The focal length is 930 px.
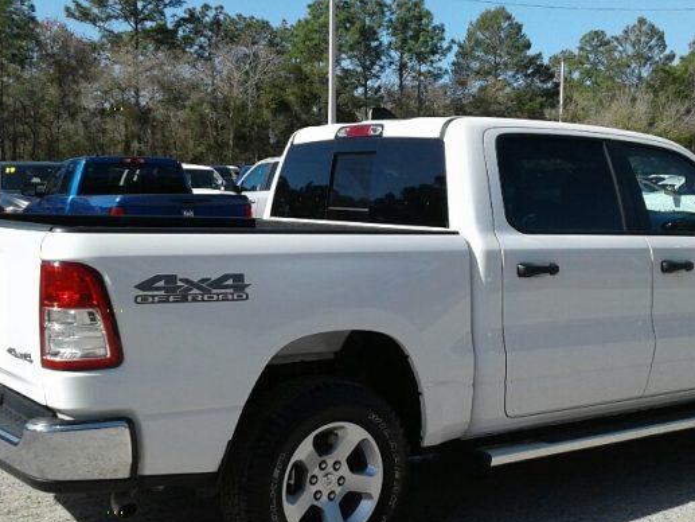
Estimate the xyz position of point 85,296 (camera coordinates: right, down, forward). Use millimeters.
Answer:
(-931, 126, 3329)

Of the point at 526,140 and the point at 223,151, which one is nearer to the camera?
the point at 526,140

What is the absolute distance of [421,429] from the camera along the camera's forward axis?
420 cm

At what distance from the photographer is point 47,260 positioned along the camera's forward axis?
11.0ft

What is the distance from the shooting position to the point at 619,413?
496 centimetres

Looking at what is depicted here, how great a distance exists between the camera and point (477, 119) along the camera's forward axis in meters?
4.73

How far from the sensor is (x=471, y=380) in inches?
167

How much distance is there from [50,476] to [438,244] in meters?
1.87

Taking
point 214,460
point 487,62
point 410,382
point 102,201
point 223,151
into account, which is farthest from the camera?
point 487,62

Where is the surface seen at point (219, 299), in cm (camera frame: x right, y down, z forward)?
(-48, 15, 355)

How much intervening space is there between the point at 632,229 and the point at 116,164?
34.5 feet

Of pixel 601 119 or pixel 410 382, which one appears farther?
pixel 601 119

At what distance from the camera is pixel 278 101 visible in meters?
52.3

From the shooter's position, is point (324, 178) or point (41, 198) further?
point (41, 198)

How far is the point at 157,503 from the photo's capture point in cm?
489

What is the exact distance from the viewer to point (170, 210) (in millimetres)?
11588

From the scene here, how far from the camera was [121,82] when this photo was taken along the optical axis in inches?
1931

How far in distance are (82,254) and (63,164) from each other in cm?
1272

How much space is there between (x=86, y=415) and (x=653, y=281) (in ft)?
9.90

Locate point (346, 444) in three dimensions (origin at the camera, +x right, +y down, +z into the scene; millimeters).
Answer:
(-4, 777, 3945)

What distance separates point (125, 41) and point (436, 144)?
53.5m

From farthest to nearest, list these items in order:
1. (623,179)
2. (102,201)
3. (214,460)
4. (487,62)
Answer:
(487,62), (102,201), (623,179), (214,460)

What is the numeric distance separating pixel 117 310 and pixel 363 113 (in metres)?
54.7
